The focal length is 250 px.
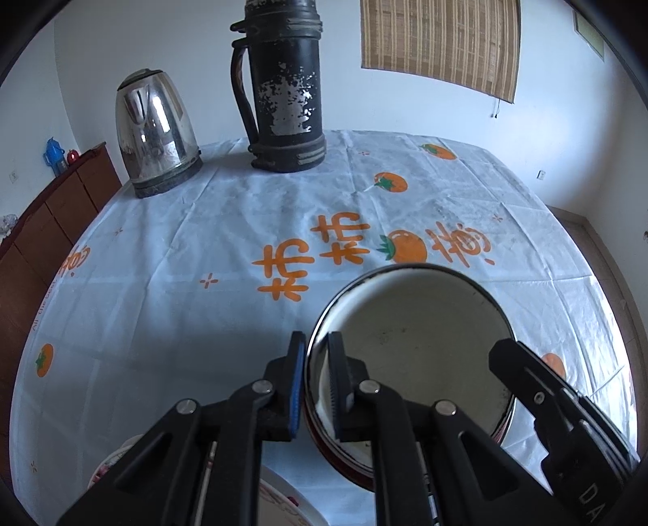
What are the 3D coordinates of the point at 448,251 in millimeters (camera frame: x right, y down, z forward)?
(154, -30, 258)

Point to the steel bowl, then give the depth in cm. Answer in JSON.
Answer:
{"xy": [409, 347], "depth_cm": 14.4}

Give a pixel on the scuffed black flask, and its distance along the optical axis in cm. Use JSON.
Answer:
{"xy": [283, 93], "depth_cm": 28.2}

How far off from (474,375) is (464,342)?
2.2 centimetres

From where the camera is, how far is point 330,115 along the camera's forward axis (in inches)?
54.52

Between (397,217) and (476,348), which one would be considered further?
(397,217)

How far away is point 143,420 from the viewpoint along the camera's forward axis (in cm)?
14.6

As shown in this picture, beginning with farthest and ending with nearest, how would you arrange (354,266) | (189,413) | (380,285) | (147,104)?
(147,104), (354,266), (380,285), (189,413)

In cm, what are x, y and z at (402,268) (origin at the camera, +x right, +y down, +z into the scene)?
(5.0, -0.5, 13.9)

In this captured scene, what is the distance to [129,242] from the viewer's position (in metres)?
0.29

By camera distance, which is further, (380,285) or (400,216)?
(400,216)

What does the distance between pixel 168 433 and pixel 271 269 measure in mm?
202

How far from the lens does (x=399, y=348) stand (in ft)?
0.48

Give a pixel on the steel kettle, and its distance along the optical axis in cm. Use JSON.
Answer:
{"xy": [156, 132], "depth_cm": 31.8}

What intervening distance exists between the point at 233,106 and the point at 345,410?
1.82 m

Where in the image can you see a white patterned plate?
(280,502)

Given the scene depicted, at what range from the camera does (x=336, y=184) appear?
352 mm

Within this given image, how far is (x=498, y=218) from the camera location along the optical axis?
0.30 meters

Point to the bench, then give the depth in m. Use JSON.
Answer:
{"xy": [170, 259], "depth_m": 0.264}

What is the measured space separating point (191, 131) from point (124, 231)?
0.24 m

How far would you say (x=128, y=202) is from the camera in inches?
14.96

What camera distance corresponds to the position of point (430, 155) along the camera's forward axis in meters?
0.44
